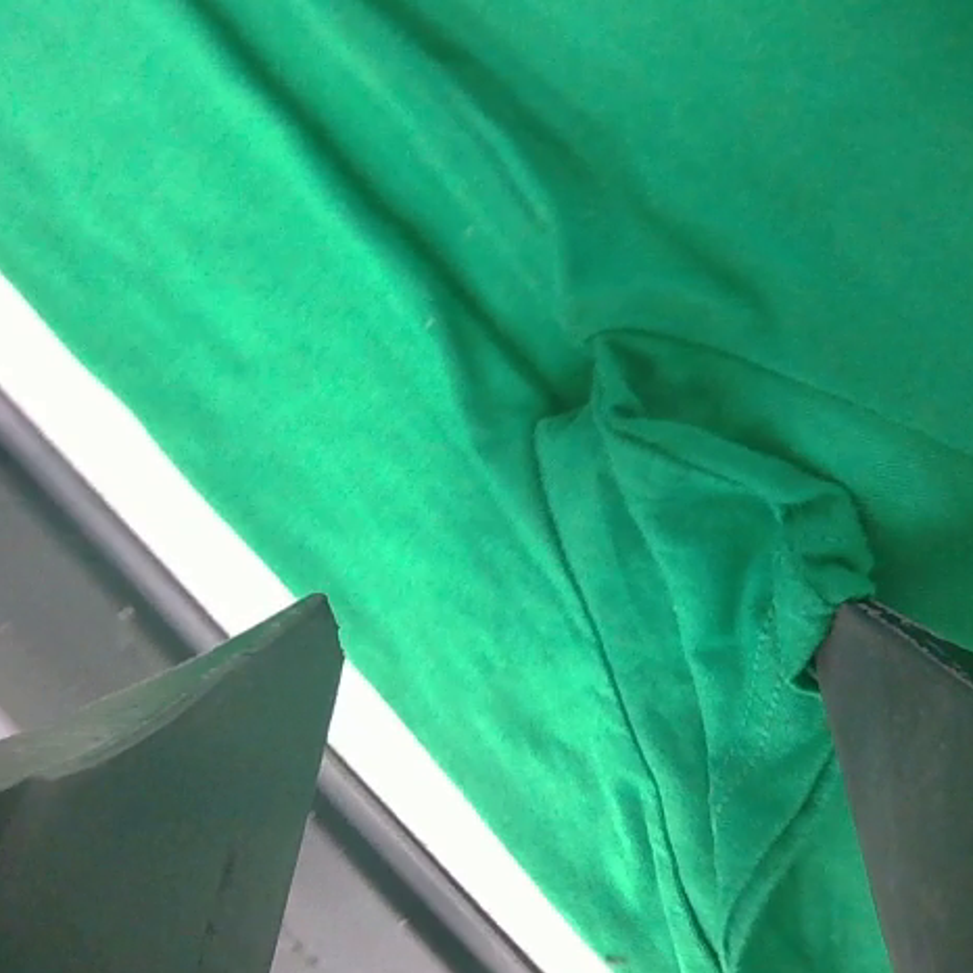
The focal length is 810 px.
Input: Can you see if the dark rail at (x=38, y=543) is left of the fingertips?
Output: Yes.
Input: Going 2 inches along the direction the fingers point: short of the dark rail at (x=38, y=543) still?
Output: Yes.
